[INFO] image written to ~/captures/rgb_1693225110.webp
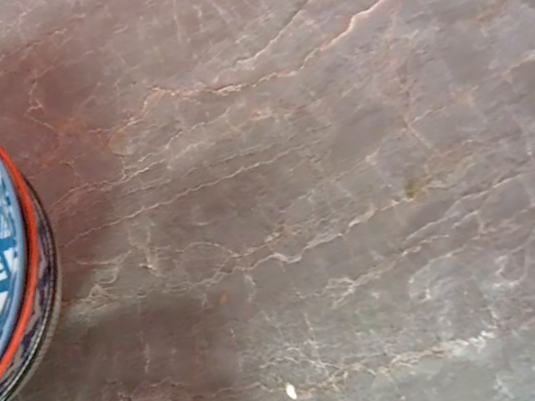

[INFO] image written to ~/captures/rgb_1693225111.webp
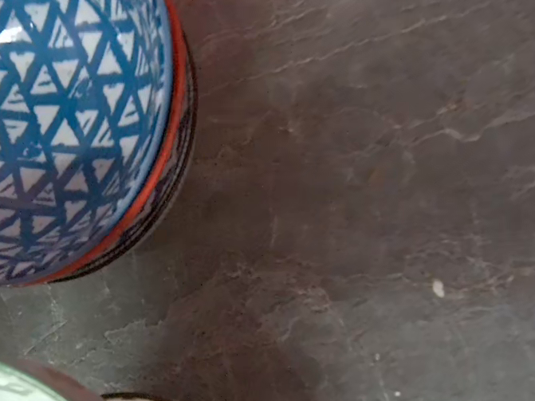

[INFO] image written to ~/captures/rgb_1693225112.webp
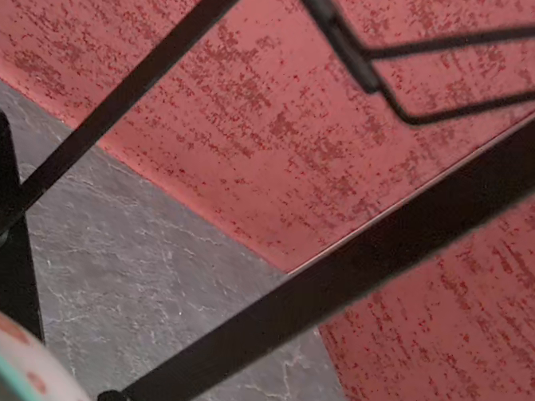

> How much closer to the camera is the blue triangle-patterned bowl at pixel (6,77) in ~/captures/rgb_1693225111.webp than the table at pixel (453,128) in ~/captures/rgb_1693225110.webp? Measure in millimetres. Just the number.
70
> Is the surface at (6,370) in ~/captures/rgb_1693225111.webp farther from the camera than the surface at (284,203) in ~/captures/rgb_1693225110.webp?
no
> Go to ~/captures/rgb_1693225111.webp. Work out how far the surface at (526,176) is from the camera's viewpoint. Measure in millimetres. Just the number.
225
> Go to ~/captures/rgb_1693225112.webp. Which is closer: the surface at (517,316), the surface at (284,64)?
surface at (284,64)
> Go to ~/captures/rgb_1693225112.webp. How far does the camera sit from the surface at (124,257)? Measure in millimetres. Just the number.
389
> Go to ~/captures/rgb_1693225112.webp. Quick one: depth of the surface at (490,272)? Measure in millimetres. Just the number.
678
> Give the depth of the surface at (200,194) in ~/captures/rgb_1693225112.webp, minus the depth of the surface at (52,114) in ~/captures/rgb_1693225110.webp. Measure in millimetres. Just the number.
327
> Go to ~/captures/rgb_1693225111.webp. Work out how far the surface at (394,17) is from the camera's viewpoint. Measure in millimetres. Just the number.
240
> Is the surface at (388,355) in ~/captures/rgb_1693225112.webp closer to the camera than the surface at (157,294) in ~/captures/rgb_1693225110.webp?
no
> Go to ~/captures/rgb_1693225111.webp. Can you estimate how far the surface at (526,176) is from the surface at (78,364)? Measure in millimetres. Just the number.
190
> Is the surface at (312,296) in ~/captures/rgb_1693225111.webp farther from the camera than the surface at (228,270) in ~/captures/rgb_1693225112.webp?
no
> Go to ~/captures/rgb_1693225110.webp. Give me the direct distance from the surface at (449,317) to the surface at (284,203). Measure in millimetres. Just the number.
80
